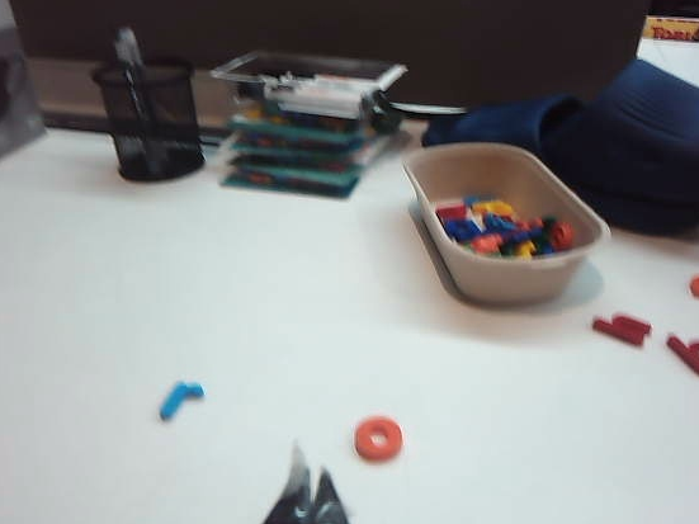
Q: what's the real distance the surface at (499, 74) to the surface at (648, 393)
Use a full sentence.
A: Taking depth into account, the surface at (499, 74) and the surface at (648, 393) are 435 millimetres apart.
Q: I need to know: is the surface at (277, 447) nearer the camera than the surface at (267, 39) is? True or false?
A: True.
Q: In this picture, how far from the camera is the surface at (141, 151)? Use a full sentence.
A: The distance from the camera to the surface at (141, 151) is 564 millimetres.
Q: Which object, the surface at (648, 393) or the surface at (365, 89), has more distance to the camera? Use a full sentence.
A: For the surface at (648, 393) versus the surface at (365, 89), the deeper object is the surface at (365, 89).
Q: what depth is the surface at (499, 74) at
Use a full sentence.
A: The camera is separated from the surface at (499, 74) by 651 millimetres.
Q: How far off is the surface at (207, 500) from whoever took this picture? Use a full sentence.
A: The estimated depth of the surface at (207, 500) from the camera is 274 millimetres.
